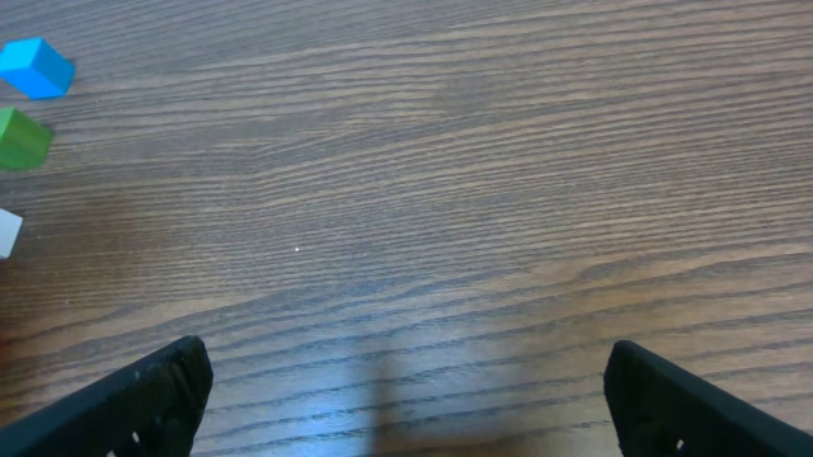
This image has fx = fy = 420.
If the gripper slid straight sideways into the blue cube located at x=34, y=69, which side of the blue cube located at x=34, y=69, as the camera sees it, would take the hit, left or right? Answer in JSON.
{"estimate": "right"}
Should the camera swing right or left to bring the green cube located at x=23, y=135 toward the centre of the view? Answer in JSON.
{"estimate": "left"}
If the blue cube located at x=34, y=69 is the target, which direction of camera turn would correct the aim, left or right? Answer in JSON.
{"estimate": "left"}
